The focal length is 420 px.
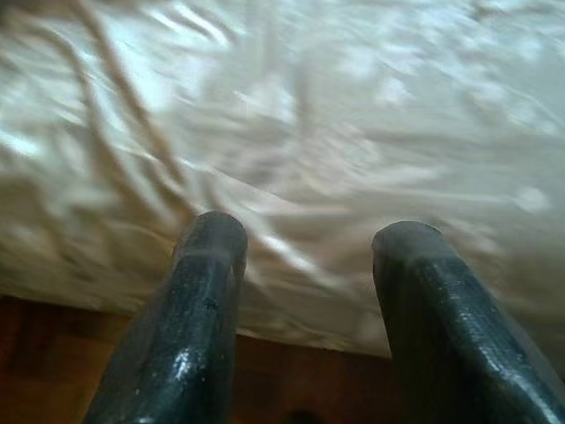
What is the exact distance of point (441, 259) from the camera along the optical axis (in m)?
0.073

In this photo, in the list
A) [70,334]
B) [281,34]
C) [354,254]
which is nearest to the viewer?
[354,254]

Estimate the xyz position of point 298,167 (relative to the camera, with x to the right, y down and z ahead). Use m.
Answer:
(0.012, -0.035, 0.325)

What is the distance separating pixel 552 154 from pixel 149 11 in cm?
36.4

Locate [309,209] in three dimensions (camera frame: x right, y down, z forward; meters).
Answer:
(0.021, -0.002, 0.317)

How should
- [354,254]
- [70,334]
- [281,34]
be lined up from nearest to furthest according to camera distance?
[354,254] < [281,34] < [70,334]

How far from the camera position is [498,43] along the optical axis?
364 millimetres

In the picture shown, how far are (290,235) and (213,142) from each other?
97 mm

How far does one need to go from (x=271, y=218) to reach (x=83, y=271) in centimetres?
17.4

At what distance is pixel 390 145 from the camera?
1.075 ft

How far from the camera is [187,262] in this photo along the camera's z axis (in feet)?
0.234

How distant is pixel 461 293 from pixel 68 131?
34.2 cm

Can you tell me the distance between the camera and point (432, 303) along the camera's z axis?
0.220 feet

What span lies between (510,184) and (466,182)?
3.5cm

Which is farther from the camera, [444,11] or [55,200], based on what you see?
[444,11]

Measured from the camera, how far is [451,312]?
2.49 inches

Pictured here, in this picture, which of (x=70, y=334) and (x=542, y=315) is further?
(x=70, y=334)

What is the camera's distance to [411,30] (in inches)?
14.42

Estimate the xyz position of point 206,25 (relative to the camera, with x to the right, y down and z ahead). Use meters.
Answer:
(-0.068, -0.166, 0.362)

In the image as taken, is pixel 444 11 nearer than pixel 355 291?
No

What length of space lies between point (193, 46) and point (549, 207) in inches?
12.55

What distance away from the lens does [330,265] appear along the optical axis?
31.8 cm

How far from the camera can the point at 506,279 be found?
31.1 centimetres
